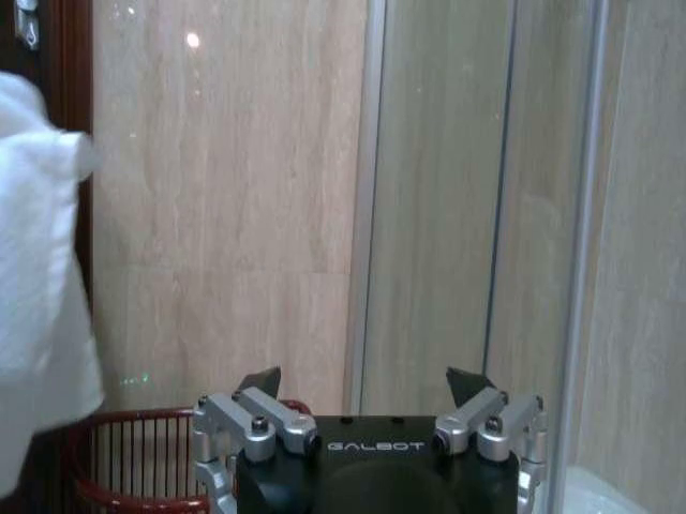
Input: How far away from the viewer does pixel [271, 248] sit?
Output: 0.725 meters
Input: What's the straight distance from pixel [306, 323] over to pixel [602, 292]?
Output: 0.931 meters
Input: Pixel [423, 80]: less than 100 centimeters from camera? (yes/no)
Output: Yes
